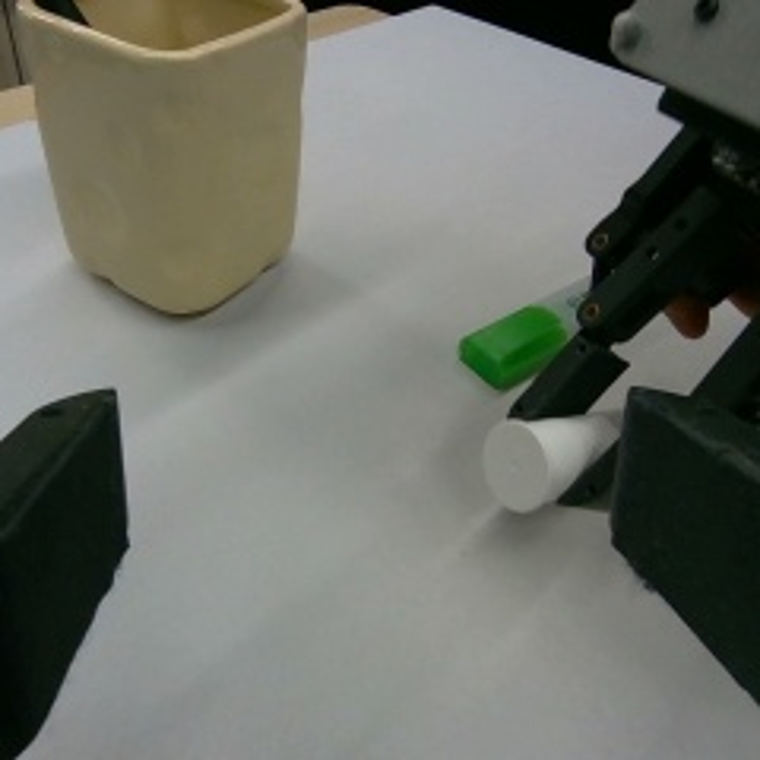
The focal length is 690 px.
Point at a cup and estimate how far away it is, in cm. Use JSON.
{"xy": [166, 80], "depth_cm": 22.8}
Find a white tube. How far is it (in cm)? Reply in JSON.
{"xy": [543, 451], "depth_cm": 19.8}
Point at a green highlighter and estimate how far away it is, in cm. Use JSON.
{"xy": [505, 353], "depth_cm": 28.0}
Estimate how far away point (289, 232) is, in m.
0.322
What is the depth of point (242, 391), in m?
0.274
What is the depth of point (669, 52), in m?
0.155
